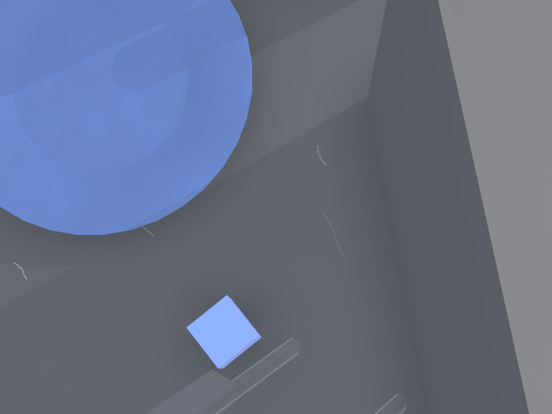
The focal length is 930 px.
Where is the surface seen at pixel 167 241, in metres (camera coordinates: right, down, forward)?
(-0.074, 0.024, 0.633)

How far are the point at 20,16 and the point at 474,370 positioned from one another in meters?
0.423

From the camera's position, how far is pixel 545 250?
0.316 metres

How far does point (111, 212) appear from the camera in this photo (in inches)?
24.55

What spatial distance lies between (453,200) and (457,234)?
0.59 inches

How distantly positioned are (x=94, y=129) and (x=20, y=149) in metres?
0.053

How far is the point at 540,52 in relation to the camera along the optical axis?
1.076ft

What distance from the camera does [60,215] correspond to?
624 millimetres

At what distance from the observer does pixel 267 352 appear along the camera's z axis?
0.617m

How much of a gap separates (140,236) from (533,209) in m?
0.364

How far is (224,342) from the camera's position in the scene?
1.925 feet

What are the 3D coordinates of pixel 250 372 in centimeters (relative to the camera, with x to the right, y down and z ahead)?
(-1.3, 8.4, 47.1)

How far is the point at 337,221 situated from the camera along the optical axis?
0.631 meters

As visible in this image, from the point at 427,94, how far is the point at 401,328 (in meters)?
0.262

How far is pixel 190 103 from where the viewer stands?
2.110 feet

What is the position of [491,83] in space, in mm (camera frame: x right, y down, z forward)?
(76, -43, 327)

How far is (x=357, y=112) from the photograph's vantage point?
64.3cm
